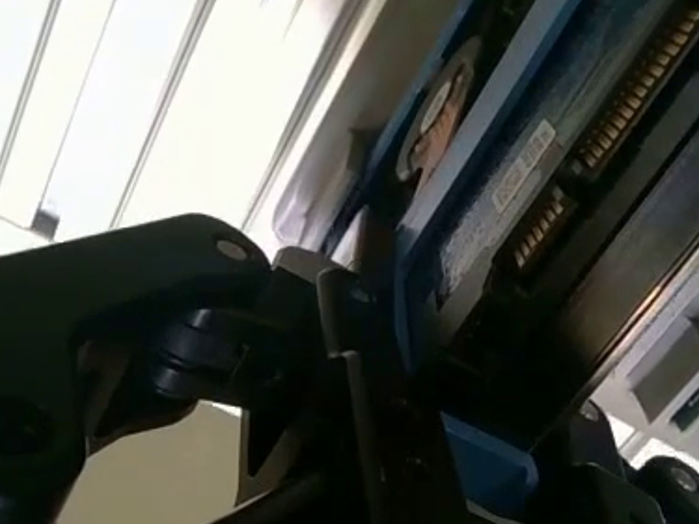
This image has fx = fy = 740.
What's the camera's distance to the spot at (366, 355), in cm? 10.3
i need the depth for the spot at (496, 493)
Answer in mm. 107
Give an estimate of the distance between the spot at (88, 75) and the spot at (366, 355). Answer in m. 0.179
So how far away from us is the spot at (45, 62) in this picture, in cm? 24.4
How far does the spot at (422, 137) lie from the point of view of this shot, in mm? 181
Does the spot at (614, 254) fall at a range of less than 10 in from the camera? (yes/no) Yes
